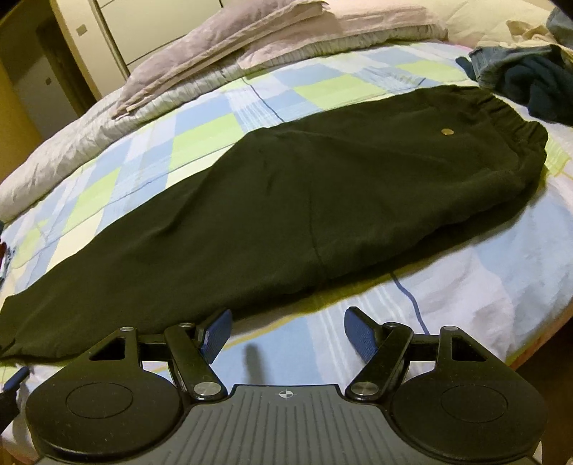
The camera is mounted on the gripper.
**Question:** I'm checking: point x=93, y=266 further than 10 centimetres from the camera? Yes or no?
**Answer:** Yes

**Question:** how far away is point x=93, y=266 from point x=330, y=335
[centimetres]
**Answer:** Approx. 29.1 centimetres

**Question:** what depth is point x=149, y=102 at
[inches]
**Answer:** Approx. 25.9 inches

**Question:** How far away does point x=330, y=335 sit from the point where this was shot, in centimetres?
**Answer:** Approx. 16.8 centimetres

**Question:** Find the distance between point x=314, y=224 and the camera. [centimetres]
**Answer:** Approx. 21.6 centimetres

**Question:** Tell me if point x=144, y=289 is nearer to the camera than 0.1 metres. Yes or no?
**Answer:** No

